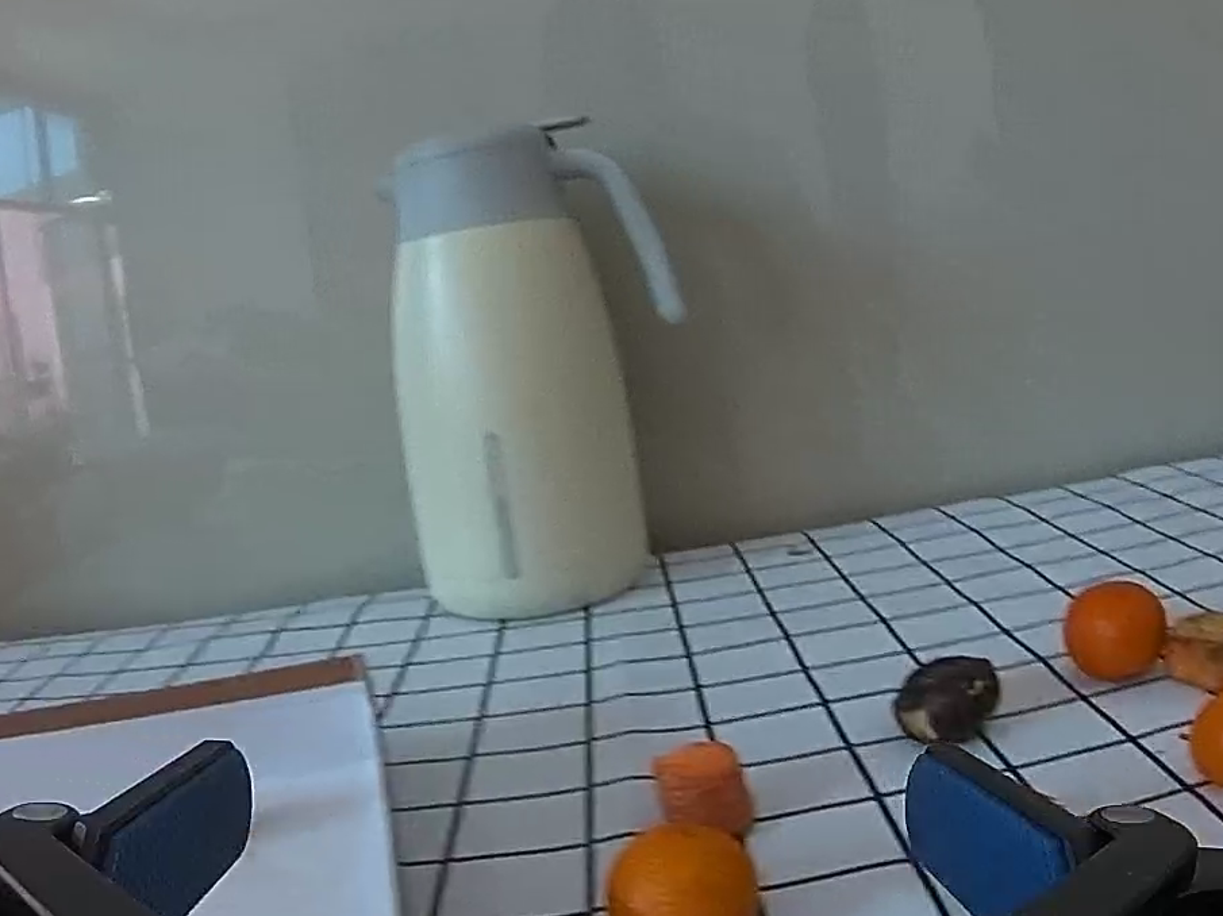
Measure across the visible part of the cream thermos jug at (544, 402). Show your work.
Real span ~ 26.5 cm
Endpoints: (518, 126), (564, 608)
Apparent span = sqrt((564 - 518)**2 + (608 - 126)**2) = 484 px
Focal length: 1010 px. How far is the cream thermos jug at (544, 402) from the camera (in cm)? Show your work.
Depth = focal length * real span / apparent span = 1010 * 26.5 / 484 = 55.3 cm
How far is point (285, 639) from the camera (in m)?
0.577
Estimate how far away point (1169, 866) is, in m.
0.079
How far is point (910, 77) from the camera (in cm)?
61.4
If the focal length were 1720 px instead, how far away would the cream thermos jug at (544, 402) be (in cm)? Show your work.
Depth = focal length * real span / apparent span = 1720 * 26.5 / 484 = 94.2 cm
